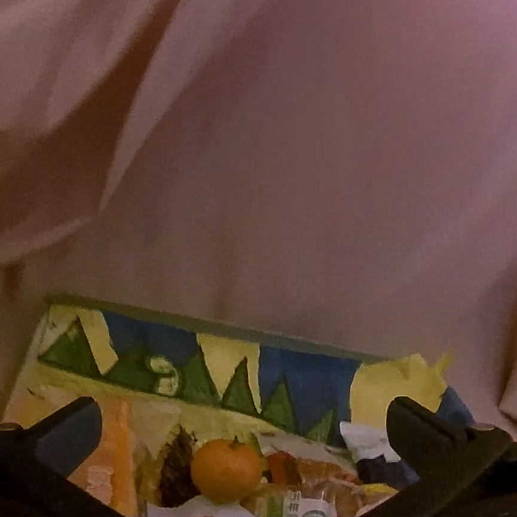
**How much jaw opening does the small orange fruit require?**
3.6 centimeters

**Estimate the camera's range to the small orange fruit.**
21.1 centimeters

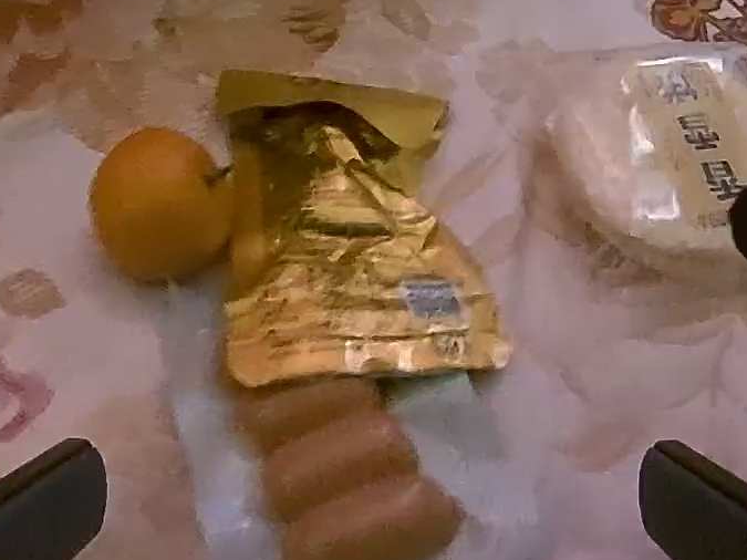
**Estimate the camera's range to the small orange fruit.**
18.0 centimeters

